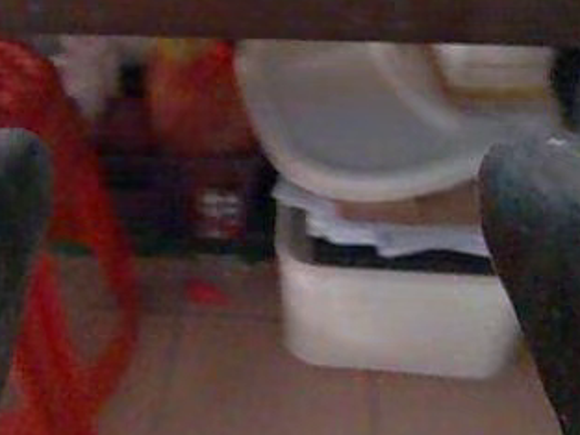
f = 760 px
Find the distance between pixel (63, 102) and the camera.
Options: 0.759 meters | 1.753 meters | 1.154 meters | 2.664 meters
0.759 meters
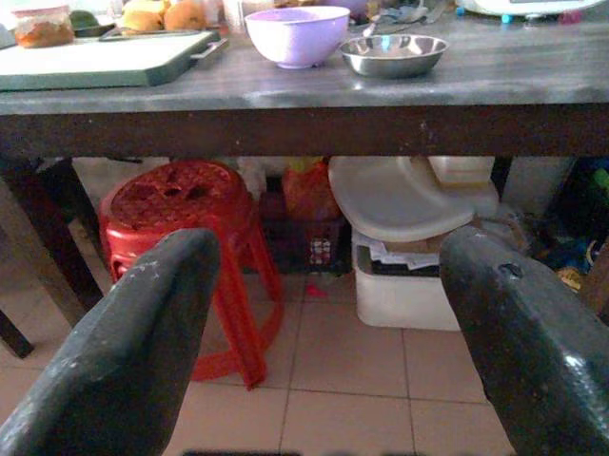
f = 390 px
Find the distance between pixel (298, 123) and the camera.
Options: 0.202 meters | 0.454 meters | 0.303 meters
0.454 meters
